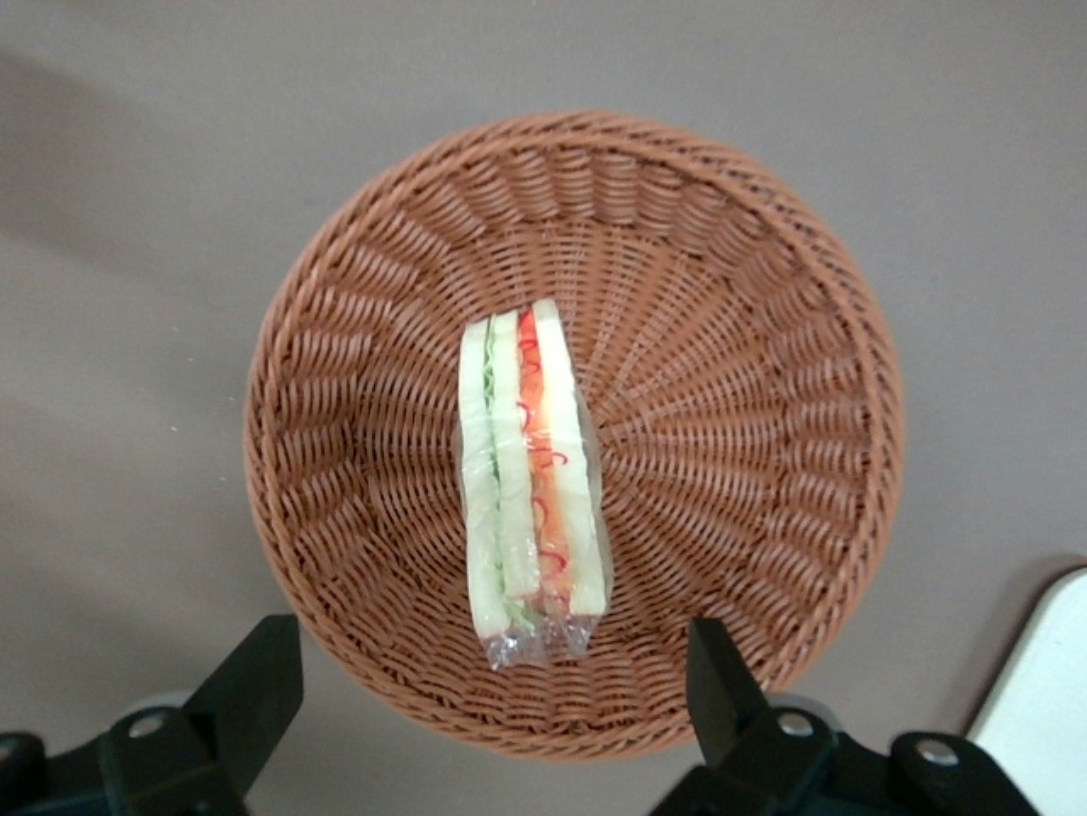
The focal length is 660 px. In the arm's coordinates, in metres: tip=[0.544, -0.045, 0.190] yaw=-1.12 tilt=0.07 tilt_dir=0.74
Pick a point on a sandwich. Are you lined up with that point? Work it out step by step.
Sandwich: pixel (532, 476)
Where the gripper would land: (516, 545)
Error right in the image ≈ 0.005 m
Error up in the image ≈ 0.021 m
Image right, in the arm's axes = (cos(yaw), sin(yaw)) = (cos(-1.12), sin(-1.12)) = (0.436, -0.900)
Image up, in the arm's axes = (-sin(yaw), cos(yaw)) = (0.900, 0.436)
Move = error right × image right + error up × image up = 0.005 × (0.436, -0.900) + 0.021 × (0.900, 0.436) = (0.021, 0.005) m
New position = tip + move = (0.544, -0.045) + (0.021, 0.005) = (0.565, -0.040) m
Length of the move = √(0.021² + 0.005²) = 0.022 m
Lined up (within 0.02 m)? 0.022 ≥ 0.02, so no
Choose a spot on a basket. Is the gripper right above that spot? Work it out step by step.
Basket: pixel (732, 340)
Where the gripper would land: (516, 545)
Error right in the image ≈ 0.101 m
Error up in the image ≈ 0.071 m
Image right, in the arm's axes = (cos(yaw), sin(yaw)) = (cos(-1.12), sin(-1.12)) = (0.436, -0.900)
Image up, in the arm's axes = (-sin(yaw), cos(yaw)) = (0.900, 0.436)
Move = error right × image right + error up × image up = 0.101 × (0.436, -0.900) + 0.071 × (0.900, 0.436) = (0.108, -0.060) m
New position = tip + move = (0.544, -0.045) + (0.108, -0.060) = (0.652, -0.105) m
Length of the move = √(0.108² + (-0.060)²) = 0.124 m
Lined up (within 0.02 m)? 0.124 ≥ 0.02, so no
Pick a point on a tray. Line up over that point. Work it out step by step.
Tray: pixel (1047, 713)
Where the gripper would land: (516, 545)
Error right in the image ≈ 0.282 m
Error up in the image ≈ -0.134 m
Image right, in the arm's axes = (cos(yaw), sin(yaw)) = (cos(-1.12), sin(-1.12)) = (0.436, -0.900)
Image up, in the arm's axes = (-sin(yaw), cos(yaw)) = (0.900, 0.436)
Move = error right × image right + error up × image up = 0.282 × (0.436, -0.900) + (-0.134) × (0.900, 0.436) = (0.002, -0.312) m
New position = tip + move = (0.544, -0.045) + (0.002, -0.312) = (0.546, -0.357) m
Length of the move = √(0.002² + (-0.312)²) = 0.312 m
Lined up before moving (within 0.02 m)? 0.312 ≥ 0.02, so no
